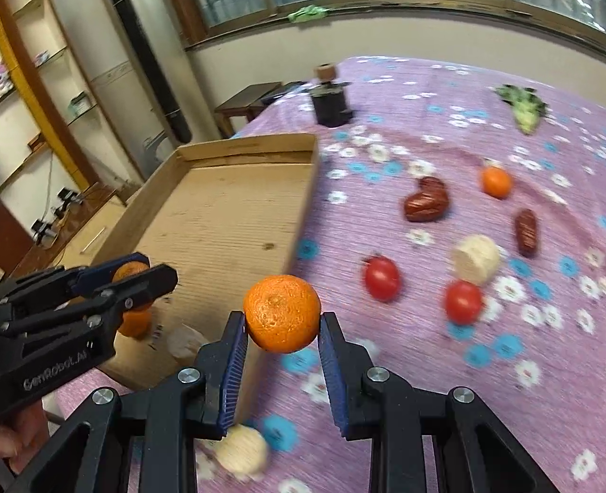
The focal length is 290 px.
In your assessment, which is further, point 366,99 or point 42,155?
point 42,155

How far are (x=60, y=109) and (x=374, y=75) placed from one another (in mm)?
1899

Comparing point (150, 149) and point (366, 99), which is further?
point (150, 149)

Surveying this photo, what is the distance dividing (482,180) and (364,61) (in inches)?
21.04

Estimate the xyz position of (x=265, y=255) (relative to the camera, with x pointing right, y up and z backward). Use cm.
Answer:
(-3.4, -0.8, -26.2)

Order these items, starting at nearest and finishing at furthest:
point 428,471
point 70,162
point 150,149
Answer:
point 428,471, point 70,162, point 150,149

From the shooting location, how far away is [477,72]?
1.570ft

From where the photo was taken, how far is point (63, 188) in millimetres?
1431

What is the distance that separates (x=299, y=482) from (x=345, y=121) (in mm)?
427

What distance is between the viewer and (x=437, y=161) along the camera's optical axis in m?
0.29

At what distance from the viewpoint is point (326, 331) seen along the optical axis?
0.11 meters

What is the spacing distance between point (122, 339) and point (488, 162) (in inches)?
16.20

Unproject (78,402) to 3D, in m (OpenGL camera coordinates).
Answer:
(-0.205, -0.147, -0.182)

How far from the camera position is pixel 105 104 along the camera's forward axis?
1.47m

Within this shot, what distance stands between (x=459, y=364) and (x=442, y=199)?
141 mm

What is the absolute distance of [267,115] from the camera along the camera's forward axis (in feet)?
1.54

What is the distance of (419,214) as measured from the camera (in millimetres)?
244

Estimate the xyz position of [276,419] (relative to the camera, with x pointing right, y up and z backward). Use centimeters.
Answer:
(-1.5, -11.3, -16.7)

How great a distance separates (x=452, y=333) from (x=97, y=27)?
2.27 meters

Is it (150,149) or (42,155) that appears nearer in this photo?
(42,155)

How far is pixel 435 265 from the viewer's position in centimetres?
22.0

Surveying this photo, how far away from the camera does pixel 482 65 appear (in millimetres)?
899

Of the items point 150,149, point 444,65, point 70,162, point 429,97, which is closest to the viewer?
point 429,97
